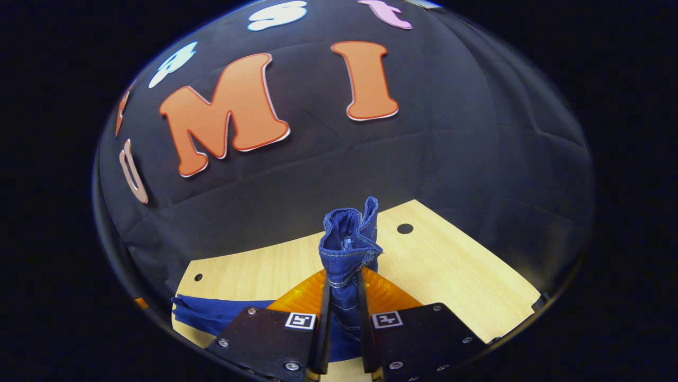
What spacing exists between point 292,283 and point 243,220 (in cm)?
25.9

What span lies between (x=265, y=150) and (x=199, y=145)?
0.602ft

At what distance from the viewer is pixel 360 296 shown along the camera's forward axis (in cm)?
9.1

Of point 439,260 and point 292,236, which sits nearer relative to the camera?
point 439,260

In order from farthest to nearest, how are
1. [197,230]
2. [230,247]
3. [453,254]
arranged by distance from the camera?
1. [230,247]
2. [197,230]
3. [453,254]

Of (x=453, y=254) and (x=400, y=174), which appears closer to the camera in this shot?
(x=453, y=254)

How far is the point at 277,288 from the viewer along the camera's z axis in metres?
0.361

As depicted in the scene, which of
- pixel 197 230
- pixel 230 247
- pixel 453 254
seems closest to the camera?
pixel 453 254

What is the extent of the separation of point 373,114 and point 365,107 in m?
0.029

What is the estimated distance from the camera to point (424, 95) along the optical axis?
0.370 meters

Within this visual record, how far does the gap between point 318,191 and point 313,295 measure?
39.2 cm

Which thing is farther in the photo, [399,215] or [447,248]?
[399,215]

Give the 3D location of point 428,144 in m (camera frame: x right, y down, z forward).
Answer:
(0.288, -0.189, 0.473)

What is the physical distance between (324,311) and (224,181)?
1.430ft

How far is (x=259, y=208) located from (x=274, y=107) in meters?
0.315

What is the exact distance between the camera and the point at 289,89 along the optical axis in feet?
0.966

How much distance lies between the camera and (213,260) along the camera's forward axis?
514 mm

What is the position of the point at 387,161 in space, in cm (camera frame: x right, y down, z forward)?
(13.9, -11.5, 47.4)

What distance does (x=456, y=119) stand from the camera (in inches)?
17.01

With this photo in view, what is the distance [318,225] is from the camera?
55.5 cm

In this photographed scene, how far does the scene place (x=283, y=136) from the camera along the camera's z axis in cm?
35.4

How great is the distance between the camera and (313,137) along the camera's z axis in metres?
0.378

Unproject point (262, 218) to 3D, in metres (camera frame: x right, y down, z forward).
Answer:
(-0.237, 0.079, 0.478)
